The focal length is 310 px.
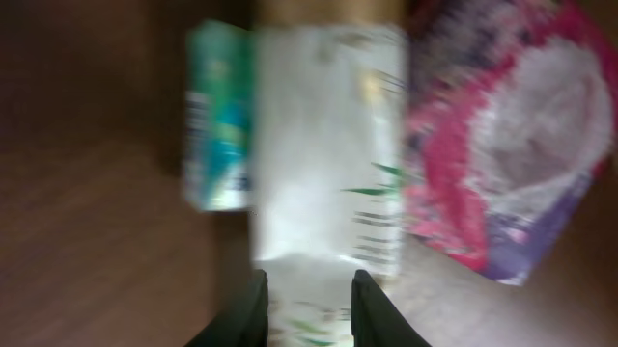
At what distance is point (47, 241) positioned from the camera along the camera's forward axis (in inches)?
5.67

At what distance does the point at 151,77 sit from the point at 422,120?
0.13 m

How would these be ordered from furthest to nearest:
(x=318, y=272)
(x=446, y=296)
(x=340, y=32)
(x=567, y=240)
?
(x=567, y=240) → (x=446, y=296) → (x=318, y=272) → (x=340, y=32)

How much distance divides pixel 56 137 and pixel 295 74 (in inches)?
4.34

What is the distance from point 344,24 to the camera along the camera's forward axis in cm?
11.6

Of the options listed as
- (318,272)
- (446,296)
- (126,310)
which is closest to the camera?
(318,272)

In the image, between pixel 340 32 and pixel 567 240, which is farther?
pixel 567 240

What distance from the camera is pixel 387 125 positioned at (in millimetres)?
122

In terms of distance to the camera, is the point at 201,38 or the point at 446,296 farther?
the point at 446,296

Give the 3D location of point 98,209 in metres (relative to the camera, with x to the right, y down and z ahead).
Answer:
(-0.098, 0.017, 0.148)

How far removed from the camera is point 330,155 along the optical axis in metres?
0.13

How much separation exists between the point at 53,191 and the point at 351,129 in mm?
136

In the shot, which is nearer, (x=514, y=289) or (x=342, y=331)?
(x=342, y=331)

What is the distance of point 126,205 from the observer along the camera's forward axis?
0.15 metres

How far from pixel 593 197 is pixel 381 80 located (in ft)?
0.80

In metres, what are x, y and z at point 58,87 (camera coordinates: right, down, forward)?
(-0.108, -0.037, 0.135)

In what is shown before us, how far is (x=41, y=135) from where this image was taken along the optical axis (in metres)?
0.14

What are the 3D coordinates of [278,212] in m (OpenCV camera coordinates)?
(-0.012, 0.017, 0.135)

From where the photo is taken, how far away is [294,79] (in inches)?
4.82

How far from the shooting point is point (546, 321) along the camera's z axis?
0.845 ft

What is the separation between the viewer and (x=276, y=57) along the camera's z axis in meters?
0.12

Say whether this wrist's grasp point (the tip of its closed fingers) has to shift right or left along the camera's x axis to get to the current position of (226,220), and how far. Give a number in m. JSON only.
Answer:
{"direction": "left", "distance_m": 0.042}

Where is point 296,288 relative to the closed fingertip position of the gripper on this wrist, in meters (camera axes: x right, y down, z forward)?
(-0.004, 0.018, 0.047)

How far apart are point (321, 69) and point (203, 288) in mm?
129

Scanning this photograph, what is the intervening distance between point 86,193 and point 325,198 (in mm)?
112

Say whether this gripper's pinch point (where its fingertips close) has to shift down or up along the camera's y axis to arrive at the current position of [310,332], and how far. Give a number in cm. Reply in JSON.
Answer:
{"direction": "down", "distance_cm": 3.9}

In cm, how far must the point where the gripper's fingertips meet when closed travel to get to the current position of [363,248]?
4.5
